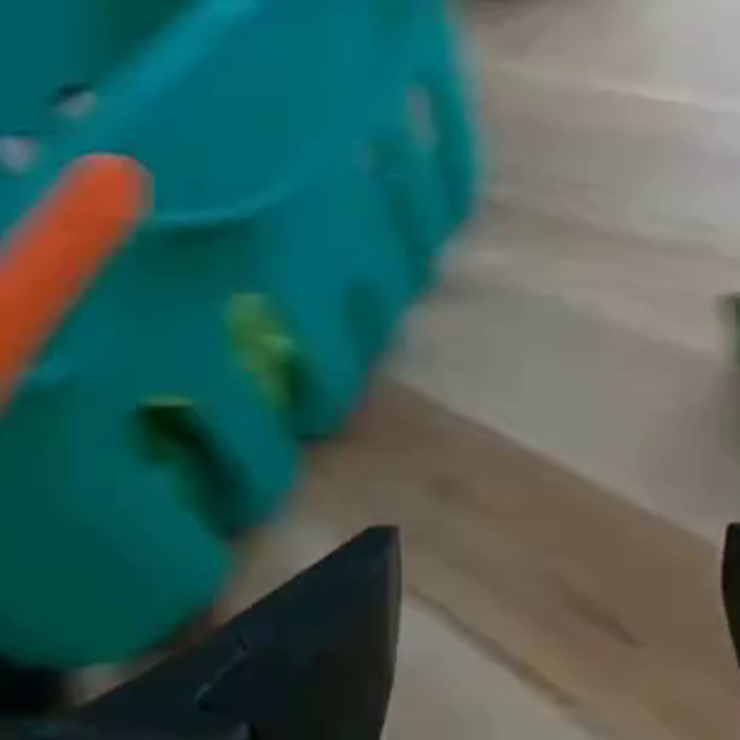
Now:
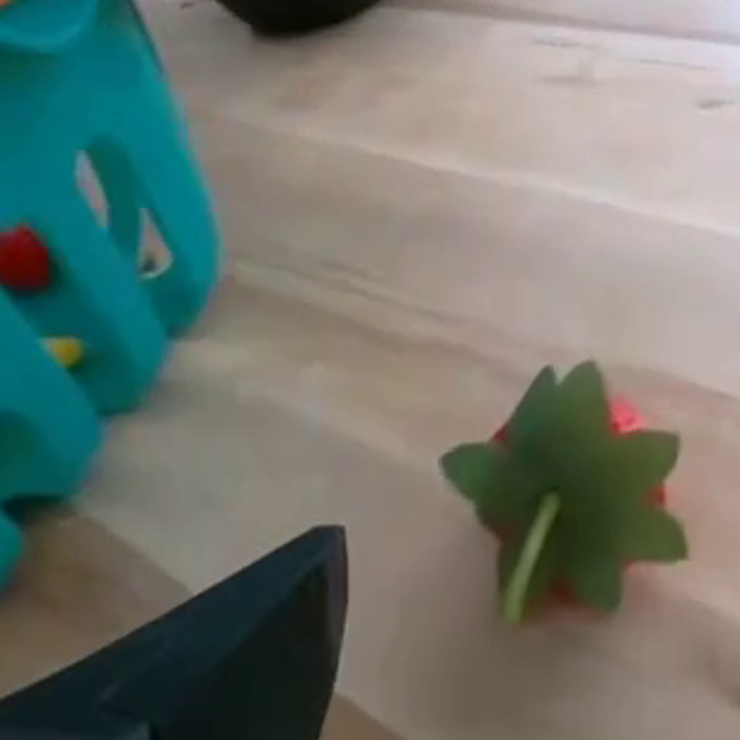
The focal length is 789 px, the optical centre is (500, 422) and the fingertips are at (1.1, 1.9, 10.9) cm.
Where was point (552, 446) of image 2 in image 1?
out of view
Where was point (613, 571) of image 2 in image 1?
out of view
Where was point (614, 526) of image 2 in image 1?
out of view
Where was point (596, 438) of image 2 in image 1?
out of view
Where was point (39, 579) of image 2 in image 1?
[364, 423]
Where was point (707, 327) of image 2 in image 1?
out of view
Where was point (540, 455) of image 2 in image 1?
out of view
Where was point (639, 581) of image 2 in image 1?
out of view
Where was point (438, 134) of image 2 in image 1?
[658, 69]
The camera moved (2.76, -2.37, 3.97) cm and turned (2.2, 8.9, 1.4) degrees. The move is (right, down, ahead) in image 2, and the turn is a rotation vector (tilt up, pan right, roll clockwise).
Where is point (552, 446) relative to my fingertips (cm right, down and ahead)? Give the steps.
Same point in image 1: out of view, so can't triangulate
Depth ≈ 12.1 cm
Right of the camera = (x - centre x) · depth / focal length = (552 - 500) · 12.1 / 789 = 0.8 cm
Down from the camera = (y - centre y) · depth / focal length = (446 - 422) · 12.1 / 789 = 0.4 cm
Offset = (right, down, depth) - fingertips = (0.8, 0.4, 12.1) - (1.1, 1.9, 10.9) = (-0.3, -1.5, 1.2) cm
Between the fingers? no
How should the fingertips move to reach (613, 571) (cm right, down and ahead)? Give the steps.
Same point in image 1: out of view, so can't triangulate
Depth ≈ 12.4 cm
Right of the camera = (x - centre x) · depth / focal length = (613 - 500) · 12.4 / 789 = 1.8 cm
Down from the camera = (y - centre y) · depth / focal length = (571 - 422) · 12.4 / 789 = 2.3 cm
Offset = (right, down, depth) - fingertips = (1.8, 2.3, 12.4) - (1.1, 1.9, 10.9) = (0.7, 0.4, 1.5) cm
Between the fingers? maybe
